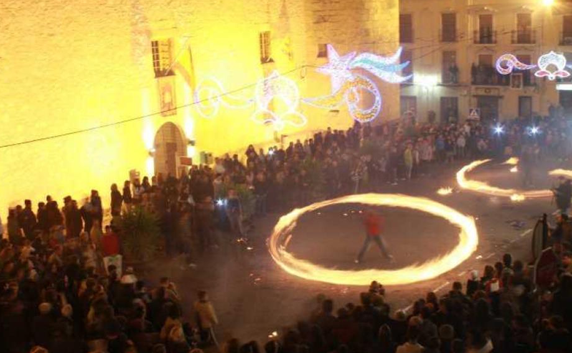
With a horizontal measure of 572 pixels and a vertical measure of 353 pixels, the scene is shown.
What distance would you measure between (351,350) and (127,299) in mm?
4002

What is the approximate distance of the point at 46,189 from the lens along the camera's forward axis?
73.0ft

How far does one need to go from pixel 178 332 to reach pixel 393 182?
18.0 m

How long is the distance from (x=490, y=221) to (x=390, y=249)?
3.82 meters

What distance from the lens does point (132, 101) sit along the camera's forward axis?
25.1m

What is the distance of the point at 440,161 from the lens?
30.6 meters

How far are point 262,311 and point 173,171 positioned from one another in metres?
13.6

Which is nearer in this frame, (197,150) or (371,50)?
(197,150)

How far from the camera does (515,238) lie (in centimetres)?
2018

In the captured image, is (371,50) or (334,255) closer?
(334,255)

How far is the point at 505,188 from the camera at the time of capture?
2579 centimetres

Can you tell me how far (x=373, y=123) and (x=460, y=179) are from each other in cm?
791

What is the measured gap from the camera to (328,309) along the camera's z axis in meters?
10.6

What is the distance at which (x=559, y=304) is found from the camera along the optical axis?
1044 cm

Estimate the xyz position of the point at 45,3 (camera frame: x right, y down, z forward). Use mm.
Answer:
(-6394, -4603, 21888)

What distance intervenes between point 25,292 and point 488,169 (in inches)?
800

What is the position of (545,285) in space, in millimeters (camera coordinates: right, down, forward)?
(3978, 1670, 12545)

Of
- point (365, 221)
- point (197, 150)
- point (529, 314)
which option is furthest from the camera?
point (197, 150)

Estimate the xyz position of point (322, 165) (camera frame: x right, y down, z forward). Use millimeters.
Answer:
(1096, -339, 24906)

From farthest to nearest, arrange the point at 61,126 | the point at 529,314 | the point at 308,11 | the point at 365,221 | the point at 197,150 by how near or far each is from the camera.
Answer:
1. the point at 308,11
2. the point at 197,150
3. the point at 61,126
4. the point at 365,221
5. the point at 529,314

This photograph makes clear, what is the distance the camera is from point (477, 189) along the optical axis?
25799 millimetres

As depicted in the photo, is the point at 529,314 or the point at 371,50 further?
the point at 371,50

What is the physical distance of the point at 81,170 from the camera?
23332 mm
